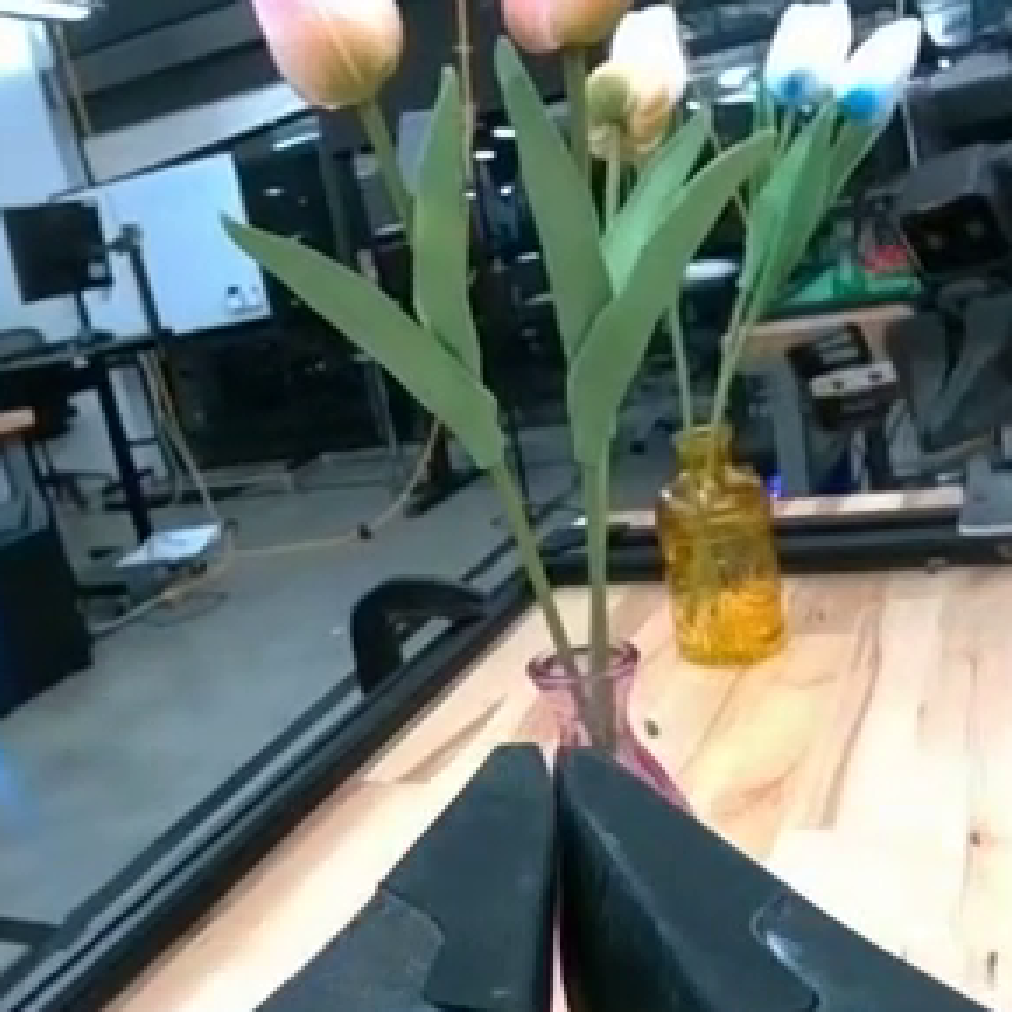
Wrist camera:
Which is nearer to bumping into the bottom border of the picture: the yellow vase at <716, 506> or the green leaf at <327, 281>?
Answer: the yellow vase
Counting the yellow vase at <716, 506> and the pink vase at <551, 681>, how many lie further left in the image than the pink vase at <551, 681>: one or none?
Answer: none
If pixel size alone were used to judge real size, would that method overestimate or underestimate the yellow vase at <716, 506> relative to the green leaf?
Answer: underestimate
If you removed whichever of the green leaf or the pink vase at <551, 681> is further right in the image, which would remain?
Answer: the green leaf
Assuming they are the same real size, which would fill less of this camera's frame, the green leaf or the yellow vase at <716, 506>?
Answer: the yellow vase
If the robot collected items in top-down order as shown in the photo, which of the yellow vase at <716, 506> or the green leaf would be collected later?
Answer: the yellow vase
